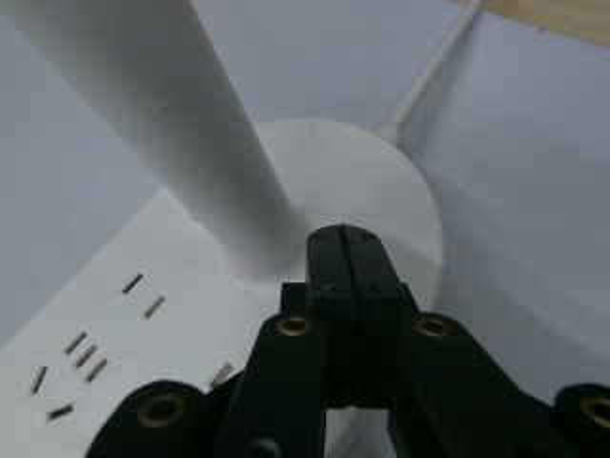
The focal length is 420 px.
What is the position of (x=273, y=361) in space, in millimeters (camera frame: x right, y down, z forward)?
(-5, 20, 62)

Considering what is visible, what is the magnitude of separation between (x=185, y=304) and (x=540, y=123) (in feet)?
0.468

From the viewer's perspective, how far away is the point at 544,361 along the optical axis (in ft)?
0.399

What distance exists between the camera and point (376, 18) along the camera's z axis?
20.2 cm

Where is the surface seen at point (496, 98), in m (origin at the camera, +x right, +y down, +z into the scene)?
(0.076, -0.052, 0.166)

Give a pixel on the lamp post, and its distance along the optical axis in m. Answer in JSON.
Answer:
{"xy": [180, 123], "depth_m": 0.067}

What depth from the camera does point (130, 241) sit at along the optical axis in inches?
5.43

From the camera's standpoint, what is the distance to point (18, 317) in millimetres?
173

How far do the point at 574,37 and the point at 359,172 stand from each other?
11.7 centimetres

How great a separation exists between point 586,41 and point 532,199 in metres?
0.077

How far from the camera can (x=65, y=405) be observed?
0.116m

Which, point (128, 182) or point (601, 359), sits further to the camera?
point (128, 182)

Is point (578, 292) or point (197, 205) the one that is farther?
point (578, 292)

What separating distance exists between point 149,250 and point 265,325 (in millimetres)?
78

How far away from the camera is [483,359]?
63 mm

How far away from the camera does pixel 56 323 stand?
0.426ft

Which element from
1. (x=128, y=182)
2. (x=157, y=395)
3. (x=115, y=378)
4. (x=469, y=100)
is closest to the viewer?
(x=157, y=395)

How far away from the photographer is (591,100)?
15.5cm
